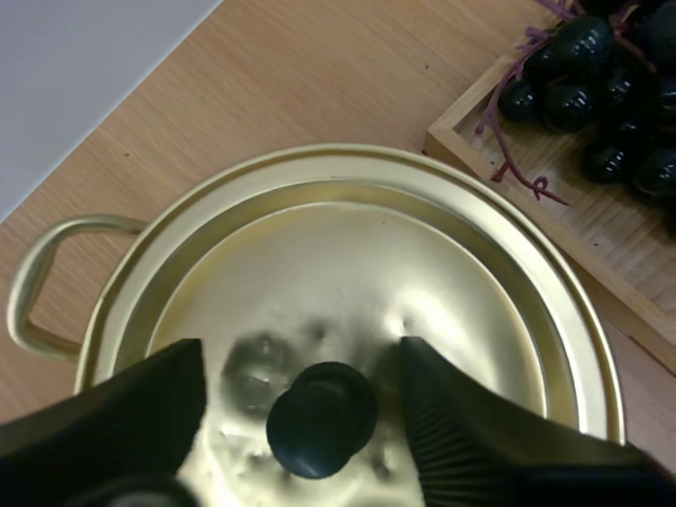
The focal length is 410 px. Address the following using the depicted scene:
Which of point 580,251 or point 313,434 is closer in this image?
point 313,434

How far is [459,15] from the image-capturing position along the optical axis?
219 millimetres

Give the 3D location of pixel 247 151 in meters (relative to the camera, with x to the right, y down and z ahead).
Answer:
(-0.053, -0.055, 0.224)

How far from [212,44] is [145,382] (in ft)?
0.69

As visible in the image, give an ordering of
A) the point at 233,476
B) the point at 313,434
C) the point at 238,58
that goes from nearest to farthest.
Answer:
the point at 313,434 < the point at 233,476 < the point at 238,58

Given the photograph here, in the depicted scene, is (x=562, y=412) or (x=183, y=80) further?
(x=183, y=80)

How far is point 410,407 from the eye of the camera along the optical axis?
0.351 feet

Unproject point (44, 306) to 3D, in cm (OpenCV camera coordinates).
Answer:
(-16.7, 3.0, 22.6)

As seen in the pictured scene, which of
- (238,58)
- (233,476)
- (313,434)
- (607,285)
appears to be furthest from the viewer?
(238,58)

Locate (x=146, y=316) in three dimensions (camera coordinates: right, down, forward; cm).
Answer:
(-6.9, 2.2, 14.1)

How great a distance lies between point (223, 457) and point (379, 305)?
0.07 meters

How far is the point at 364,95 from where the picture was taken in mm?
220

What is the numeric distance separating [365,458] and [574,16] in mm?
183

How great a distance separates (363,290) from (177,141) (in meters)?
0.16

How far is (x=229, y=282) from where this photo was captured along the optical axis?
0.14 meters

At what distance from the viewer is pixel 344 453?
0.332 ft

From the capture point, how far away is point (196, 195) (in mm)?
141

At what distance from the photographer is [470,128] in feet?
0.65

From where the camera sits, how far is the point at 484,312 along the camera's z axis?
5.15 inches

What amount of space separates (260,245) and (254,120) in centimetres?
11.1

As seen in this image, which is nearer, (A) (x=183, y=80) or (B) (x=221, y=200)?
(B) (x=221, y=200)

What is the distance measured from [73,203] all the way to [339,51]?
0.17m

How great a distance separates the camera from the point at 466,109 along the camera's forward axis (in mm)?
186
